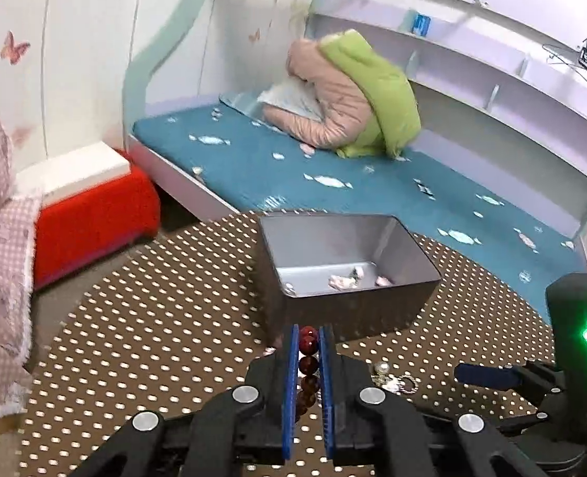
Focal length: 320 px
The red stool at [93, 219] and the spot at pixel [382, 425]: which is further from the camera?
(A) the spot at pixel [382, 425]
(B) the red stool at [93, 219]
B
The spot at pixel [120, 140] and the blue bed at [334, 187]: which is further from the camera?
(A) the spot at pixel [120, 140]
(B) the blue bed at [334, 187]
A
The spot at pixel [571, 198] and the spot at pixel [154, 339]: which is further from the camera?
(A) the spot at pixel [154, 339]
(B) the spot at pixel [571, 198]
B
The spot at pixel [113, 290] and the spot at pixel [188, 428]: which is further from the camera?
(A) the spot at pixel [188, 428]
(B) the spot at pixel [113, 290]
B
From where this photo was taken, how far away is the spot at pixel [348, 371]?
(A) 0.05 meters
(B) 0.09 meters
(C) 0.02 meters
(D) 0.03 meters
B
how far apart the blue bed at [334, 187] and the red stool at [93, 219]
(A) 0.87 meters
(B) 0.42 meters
A
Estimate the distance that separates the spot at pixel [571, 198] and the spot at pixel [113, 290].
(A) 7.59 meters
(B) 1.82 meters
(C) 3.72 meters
B
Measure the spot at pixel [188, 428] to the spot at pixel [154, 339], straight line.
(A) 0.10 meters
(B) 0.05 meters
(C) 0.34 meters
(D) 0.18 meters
D
